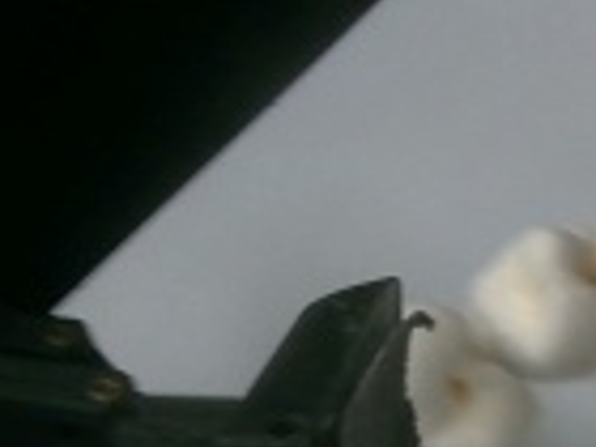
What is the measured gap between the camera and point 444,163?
35.6 cm

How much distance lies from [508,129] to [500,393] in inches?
9.57

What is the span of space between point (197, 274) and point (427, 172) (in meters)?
0.12

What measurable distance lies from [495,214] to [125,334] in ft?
0.60

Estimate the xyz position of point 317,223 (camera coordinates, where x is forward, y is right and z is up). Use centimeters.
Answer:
(38.5, 0.9, 0.0)

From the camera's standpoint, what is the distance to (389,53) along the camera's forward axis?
0.44m

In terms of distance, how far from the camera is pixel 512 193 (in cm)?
32.0

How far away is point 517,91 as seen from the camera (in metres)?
0.35

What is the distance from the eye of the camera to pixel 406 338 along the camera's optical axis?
101 millimetres

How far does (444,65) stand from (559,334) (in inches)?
11.95

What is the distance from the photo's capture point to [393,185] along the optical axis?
1.211 feet

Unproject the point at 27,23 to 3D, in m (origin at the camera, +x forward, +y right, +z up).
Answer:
(0.649, -0.163, 0.124)

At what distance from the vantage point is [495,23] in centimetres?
39.6

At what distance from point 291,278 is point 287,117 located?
0.11 metres

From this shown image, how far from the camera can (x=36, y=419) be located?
0.18m

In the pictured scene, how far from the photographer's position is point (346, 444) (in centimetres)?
7.4

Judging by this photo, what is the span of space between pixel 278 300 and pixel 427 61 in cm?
12.7

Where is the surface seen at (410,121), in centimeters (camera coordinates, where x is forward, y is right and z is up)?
(38.8, 4.7, 4.2)
